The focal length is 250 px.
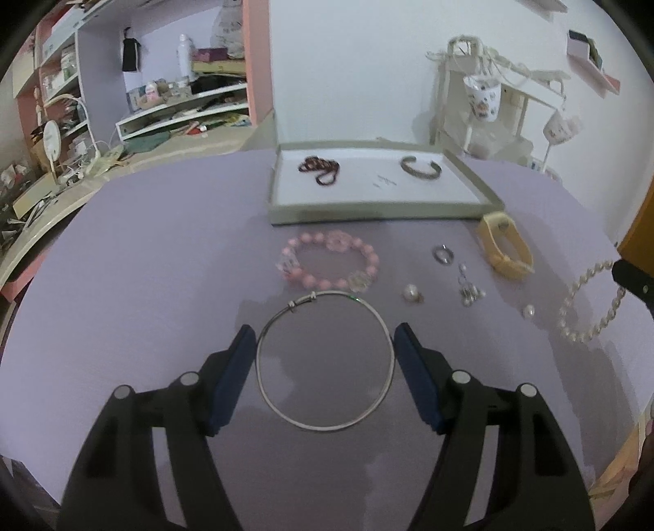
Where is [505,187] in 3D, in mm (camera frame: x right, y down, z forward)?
(333, -148, 361)

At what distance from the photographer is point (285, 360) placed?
0.17 m

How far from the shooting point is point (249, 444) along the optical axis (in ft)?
0.41

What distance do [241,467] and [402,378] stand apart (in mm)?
123

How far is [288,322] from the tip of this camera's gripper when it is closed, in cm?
6.2

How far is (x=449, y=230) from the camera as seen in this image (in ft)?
0.86

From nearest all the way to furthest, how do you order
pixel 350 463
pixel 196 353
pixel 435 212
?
pixel 350 463 < pixel 196 353 < pixel 435 212

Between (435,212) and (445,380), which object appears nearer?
(445,380)

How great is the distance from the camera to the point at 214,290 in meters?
0.20

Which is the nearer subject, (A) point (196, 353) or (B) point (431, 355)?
(B) point (431, 355)

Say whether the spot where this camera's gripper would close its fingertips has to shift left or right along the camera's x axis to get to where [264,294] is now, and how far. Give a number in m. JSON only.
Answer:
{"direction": "left", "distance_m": 0.050}

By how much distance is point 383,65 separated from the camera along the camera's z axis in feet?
2.04

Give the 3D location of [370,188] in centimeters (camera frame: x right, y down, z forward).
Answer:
(5.8, -10.3, 31.6)

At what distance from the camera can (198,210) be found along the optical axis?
0.29 meters

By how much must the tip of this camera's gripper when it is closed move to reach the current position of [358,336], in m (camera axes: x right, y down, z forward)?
(0.024, 0.016, 0.048)

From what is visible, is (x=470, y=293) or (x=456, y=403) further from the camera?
(x=470, y=293)

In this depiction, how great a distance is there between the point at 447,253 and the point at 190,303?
0.25 meters

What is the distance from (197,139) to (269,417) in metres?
0.66

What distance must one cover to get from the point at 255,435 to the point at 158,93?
93.9 centimetres

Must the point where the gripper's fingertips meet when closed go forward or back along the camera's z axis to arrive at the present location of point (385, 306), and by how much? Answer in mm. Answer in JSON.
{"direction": "forward", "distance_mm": 65}

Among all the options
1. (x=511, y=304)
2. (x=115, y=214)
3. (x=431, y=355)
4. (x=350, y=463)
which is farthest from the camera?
(x=115, y=214)

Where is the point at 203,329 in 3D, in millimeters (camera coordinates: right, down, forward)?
(-97, 50, 178)

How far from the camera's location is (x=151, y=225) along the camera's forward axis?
0.27 meters

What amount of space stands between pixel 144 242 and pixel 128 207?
13.1cm

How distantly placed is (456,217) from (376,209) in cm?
10.9

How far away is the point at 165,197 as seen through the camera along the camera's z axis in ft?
1.03

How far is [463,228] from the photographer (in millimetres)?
266
